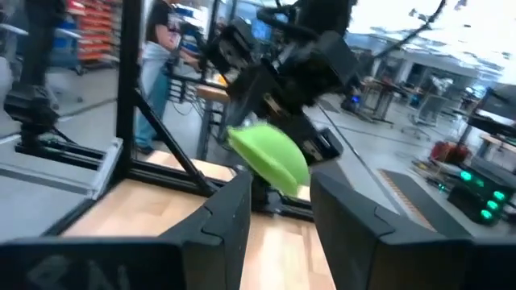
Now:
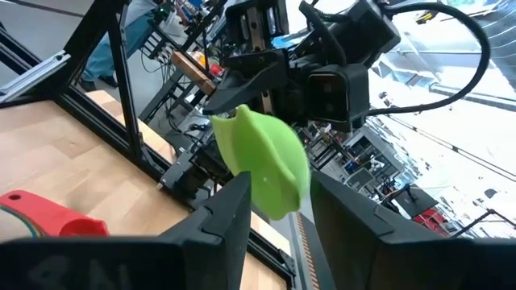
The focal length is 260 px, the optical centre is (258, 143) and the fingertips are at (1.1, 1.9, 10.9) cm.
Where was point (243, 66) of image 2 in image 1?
[237, 87]
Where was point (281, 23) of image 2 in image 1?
[250, 37]
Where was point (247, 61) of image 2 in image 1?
[238, 82]
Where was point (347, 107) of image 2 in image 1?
[336, 74]
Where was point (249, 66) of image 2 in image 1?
[242, 85]
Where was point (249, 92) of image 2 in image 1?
[252, 102]
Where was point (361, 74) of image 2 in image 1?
[333, 42]
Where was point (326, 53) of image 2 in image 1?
[300, 36]
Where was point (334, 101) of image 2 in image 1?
[324, 74]
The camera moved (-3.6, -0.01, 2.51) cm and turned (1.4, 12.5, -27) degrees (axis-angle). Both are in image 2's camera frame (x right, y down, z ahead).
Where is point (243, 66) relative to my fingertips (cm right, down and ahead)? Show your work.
Match in image 1: (237, 87)
Lens distortion: small
Without the rotation = (237, 87) rotated by (-1.4, -12.5, 27) degrees = (208, 75)
Shift in x = 208 - 243 = -35 px
Pixels from centre = 208 - 258 = -50 px
Depth = (focal length · move right - pixels from centre · move ahead) / shift = (260 · (-3.6) - (-50) · 2.51) / (-35) = (-936 - (-125.5)) / (-35) = -810.5 / (-35) = 23.2 cm
Right of the camera = (x - centre x) · depth / focal length = (243 - 258) · 23.2 / 260 = -1.3 cm
Down from the camera = (y - centre y) · depth / focal length = (66 - 143) · 23.2 / 260 = -6.9 cm
From the fingertips = (right, down, depth) - fingertips = (-1.3, -6.9, 23.2) - (1.1, 1.9, 10.9) = (-2.4, -8.8, 12.3) cm
Between the fingers? no
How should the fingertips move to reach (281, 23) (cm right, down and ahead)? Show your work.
Match in image 1: (250, 37)
Lens distortion: small
Without the rotation = (250, 37) rotated by (-1.4, -12.5, 27) degrees = (243, 38)
Shift in x = 243 - 281 = -38 px
Pixels from centre = 243 - 258 = -15 px
Depth = (focal length · move right - pixels from centre · move ahead) / shift = (260 · (-3.6) - (-15) · 2.51) / (-38) = (-936 - (-37.65)) / (-38) = -898.35 / (-38) = 23.6 cm
Right of the camera = (x - centre x) · depth / focal length = (281 - 258) · 23.6 / 260 = 2.1 cm
Down from the camera = (y - centre y) · depth / focal length = (23 - 143) · 23.6 / 260 = -10.9 cm
From the fingertips = (right, down, depth) - fingertips = (2.1, -10.9, 23.6) - (1.1, 1.9, 10.9) = (1.0, -12.8, 12.7) cm
Between the fingers? no
